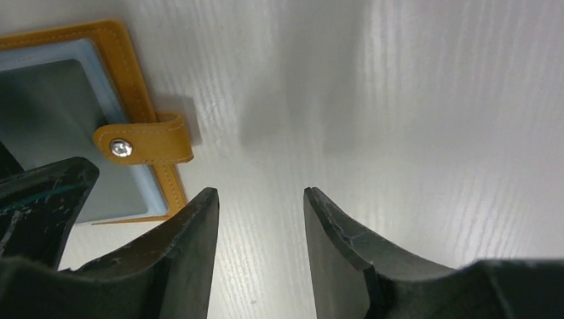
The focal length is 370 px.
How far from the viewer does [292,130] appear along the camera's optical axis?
0.165 meters

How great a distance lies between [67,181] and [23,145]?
46mm

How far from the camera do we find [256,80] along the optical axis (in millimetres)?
153

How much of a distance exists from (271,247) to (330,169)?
0.061 metres

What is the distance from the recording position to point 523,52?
141 millimetres

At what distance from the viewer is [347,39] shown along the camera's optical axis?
142 mm

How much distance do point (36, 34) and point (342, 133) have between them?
0.447 feet

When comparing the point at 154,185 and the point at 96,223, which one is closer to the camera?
the point at 154,185

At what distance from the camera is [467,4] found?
13.4cm

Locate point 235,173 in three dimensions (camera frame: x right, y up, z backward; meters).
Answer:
(-0.023, -0.007, -0.180)

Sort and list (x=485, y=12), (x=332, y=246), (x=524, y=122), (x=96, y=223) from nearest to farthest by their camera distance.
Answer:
(x=332, y=246) < (x=485, y=12) < (x=524, y=122) < (x=96, y=223)

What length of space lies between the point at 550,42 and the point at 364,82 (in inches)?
2.67

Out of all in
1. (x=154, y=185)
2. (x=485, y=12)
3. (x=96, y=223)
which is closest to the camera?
(x=485, y=12)

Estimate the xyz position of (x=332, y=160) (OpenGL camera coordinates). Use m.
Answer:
(0.023, 0.000, -0.172)

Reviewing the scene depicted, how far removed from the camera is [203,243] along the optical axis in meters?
0.106

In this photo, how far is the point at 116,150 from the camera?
0.160m

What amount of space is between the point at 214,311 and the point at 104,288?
0.216 metres

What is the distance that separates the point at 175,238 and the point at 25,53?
0.386ft

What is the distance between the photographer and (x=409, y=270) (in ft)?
0.222

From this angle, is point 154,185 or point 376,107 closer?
point 376,107

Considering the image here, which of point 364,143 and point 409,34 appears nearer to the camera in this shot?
point 409,34

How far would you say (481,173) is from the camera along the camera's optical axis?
171mm

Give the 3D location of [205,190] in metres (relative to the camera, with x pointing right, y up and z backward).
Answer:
(-0.029, -0.012, -0.138)
